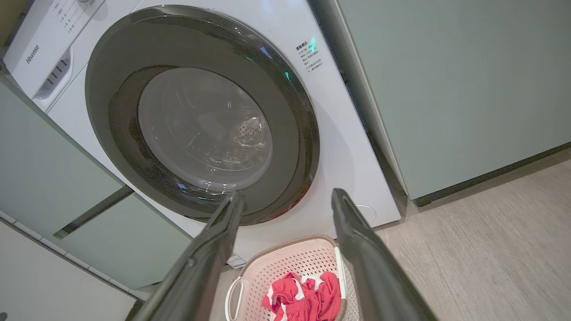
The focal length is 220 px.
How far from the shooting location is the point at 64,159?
0.53 metres

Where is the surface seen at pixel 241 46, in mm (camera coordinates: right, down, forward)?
(-68, -183, 338)

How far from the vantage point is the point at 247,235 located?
0.68 metres

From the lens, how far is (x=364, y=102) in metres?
0.44

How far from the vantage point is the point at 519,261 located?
41.5cm

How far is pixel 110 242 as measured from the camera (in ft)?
2.47

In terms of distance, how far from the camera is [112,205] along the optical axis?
0.64 m

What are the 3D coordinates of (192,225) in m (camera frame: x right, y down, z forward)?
(-0.283, 0.194, 0.662)

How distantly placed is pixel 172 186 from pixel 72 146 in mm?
255

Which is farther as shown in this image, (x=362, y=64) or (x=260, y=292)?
(x=260, y=292)

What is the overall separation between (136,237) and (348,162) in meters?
0.73

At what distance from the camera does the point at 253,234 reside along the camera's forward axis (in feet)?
2.20

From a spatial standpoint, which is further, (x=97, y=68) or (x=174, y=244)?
(x=174, y=244)

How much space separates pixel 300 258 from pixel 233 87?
0.47 metres

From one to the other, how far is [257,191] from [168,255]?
50.1 centimetres

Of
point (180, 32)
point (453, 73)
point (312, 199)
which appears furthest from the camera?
point (312, 199)

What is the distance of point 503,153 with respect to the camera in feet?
1.54

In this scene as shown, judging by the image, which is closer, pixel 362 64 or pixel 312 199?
pixel 362 64

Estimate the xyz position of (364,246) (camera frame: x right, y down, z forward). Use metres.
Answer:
(0.025, 0.026, 0.068)

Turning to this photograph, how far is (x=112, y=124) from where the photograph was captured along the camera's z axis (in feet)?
1.49

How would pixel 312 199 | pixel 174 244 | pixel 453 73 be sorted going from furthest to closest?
1. pixel 174 244
2. pixel 312 199
3. pixel 453 73

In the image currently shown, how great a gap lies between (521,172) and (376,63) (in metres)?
0.53

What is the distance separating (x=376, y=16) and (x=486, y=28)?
0.614 ft
